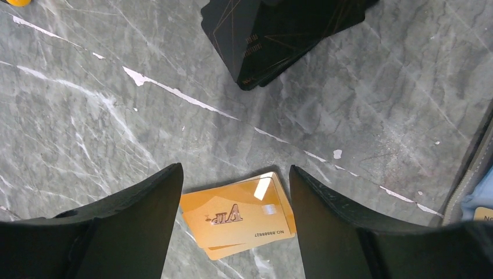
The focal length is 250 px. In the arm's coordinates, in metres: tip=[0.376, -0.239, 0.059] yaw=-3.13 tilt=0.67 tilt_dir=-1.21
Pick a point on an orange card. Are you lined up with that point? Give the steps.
Orange card: at (233, 213)
Spot straight below the gripper: (253, 149)
Gap right in the picture ≈ -0.016 m
Gap up in the picture ≈ -0.055 m
Picture right, in the arm's axes = (cos(yaw), sin(yaw)) = (cos(-3.13), sin(-3.13)) = (-1.000, -0.012)
Picture up, in the arm's axes = (-sin(yaw), cos(yaw)) = (0.012, -1.000)
Move = gap right * picture right + gap up * picture up = -0.016 * (-1.000, -0.012) + (-0.055) * (0.012, -1.000) = (0.015, 0.055) m
Target = tip + move = (0.376, -0.239) + (0.015, 0.055) = (0.391, -0.184) m
Length of the move = sqrt(0.015^2 + 0.055^2) = 0.057 m
Lined up (within 0.02 m)? 0.057 >= 0.02, so no
